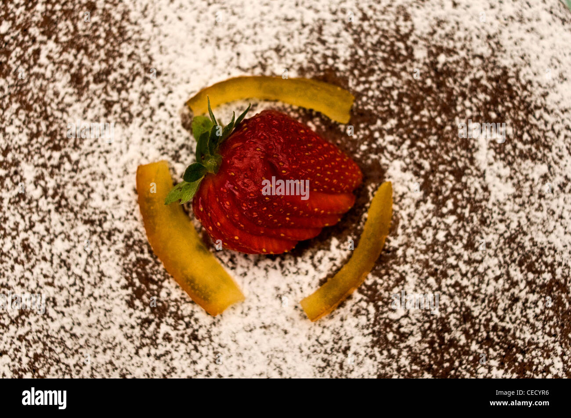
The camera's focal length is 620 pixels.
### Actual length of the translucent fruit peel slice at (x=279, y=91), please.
1.8 inches

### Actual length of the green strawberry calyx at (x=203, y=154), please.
1.2 inches

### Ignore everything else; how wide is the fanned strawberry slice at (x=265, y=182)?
1.3 inches

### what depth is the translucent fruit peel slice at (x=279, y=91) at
6.6 inches

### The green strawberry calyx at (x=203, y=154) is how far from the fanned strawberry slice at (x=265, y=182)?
0.6 inches

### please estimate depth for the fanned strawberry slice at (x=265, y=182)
5.7 inches

